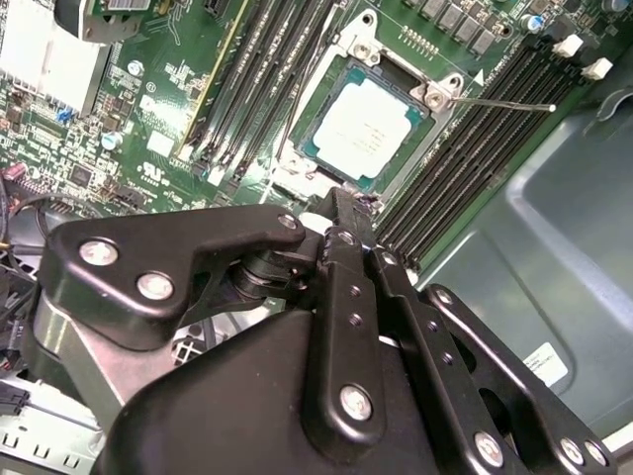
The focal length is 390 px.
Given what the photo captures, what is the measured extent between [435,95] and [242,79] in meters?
0.101

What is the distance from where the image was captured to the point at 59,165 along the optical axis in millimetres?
236

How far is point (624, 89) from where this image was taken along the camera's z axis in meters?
0.186

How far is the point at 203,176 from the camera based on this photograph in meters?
0.225

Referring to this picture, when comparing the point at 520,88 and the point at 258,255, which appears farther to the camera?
the point at 520,88

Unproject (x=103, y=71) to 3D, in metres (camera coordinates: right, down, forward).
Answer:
(-0.114, -0.088, 0.209)

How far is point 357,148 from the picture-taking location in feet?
0.711

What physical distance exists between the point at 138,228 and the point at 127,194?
0.610ft

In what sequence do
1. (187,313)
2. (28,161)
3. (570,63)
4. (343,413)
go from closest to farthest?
(343,413) → (187,313) → (570,63) → (28,161)

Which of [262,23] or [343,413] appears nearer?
[343,413]

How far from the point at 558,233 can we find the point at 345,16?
14.7cm

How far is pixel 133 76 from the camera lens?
0.210 meters

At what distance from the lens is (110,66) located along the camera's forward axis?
0.208 m

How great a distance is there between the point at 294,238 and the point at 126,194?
0.584 feet

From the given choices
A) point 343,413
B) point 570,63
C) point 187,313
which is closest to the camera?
point 343,413

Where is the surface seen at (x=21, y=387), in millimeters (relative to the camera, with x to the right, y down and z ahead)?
(-164, 85, 216)

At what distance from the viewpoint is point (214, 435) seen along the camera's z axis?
0.176ft

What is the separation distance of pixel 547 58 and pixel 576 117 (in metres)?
0.039

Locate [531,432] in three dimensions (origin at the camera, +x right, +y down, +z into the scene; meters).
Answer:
(0.048, 0.044, 0.085)

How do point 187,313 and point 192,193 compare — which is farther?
point 192,193

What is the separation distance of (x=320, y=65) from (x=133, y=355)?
7.03 inches

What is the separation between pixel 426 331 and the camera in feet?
0.299

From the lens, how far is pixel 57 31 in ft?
0.630
